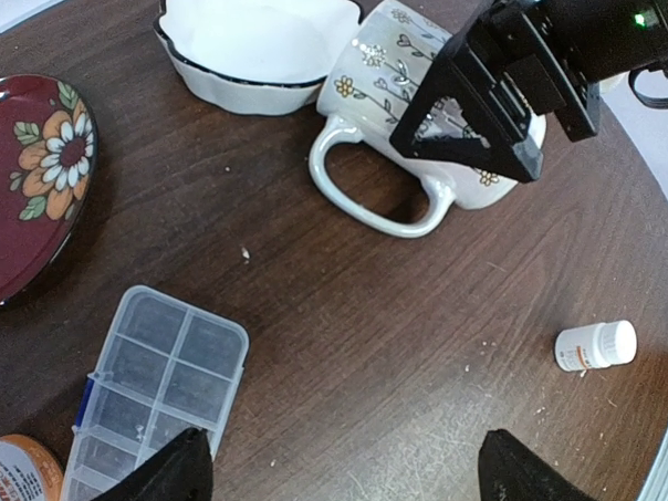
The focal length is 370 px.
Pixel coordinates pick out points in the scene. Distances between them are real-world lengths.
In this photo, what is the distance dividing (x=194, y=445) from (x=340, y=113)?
178 mm

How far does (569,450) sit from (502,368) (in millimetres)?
103

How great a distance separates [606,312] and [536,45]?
10.77 inches

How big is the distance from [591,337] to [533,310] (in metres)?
0.049

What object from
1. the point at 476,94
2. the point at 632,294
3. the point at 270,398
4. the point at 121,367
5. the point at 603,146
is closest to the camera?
the point at 476,94

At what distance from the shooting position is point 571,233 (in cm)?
28.6

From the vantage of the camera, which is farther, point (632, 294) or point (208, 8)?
point (632, 294)

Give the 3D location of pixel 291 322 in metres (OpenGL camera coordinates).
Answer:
(-0.023, -0.038, -0.196)

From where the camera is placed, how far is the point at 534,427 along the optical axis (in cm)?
21.8

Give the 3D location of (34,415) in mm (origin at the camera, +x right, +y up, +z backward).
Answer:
(-158, -85, -139)

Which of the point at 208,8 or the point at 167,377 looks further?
the point at 208,8

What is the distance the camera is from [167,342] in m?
0.157

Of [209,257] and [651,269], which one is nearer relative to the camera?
[209,257]

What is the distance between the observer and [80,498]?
0.400 feet

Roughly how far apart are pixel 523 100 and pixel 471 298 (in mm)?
137

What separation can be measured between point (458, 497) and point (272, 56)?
1.043 ft

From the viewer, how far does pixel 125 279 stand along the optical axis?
0.176 metres

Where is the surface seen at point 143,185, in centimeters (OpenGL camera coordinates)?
(-11.0, 3.8, -19.4)

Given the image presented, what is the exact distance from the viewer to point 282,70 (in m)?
0.236

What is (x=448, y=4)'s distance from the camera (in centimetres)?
34.6

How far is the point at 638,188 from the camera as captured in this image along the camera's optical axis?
0.362 metres

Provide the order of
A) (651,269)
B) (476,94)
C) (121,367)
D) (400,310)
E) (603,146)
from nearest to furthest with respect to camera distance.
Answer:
(476,94) → (121,367) → (400,310) → (651,269) → (603,146)

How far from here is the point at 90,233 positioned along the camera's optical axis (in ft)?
0.580
